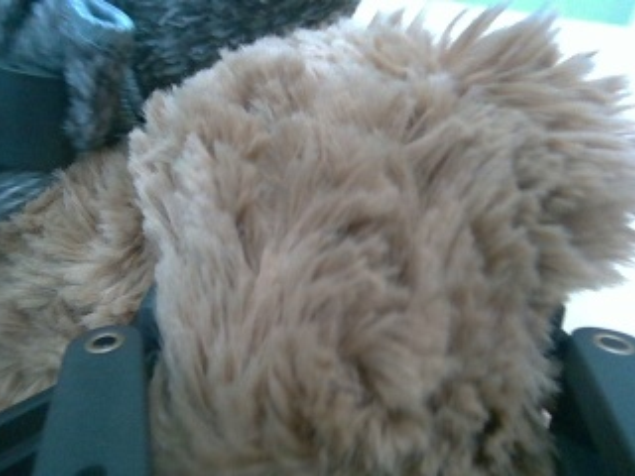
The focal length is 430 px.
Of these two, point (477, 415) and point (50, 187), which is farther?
point (50, 187)

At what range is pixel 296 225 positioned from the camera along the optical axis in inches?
2.85

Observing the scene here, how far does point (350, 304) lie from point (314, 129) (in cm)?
3.1

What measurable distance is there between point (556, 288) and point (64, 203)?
4.39 inches

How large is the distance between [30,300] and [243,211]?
7.2cm

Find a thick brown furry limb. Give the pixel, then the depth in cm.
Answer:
[370,217], 7.1 cm

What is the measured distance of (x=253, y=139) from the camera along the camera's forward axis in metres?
0.077

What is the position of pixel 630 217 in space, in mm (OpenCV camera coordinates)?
(52, -3, 74)

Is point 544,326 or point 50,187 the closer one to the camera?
point 544,326

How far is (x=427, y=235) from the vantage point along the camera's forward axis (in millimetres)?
71

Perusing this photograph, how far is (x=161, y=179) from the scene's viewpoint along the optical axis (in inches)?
3.21

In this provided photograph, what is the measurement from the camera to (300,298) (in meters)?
0.069

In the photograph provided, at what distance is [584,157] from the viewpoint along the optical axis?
2.95 inches

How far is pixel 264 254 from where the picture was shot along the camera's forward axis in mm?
72

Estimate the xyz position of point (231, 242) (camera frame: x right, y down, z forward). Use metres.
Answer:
(-0.015, 0.001, 0.073)

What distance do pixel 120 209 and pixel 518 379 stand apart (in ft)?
0.290

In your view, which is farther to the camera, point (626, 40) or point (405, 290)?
point (626, 40)

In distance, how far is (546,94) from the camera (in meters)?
0.079
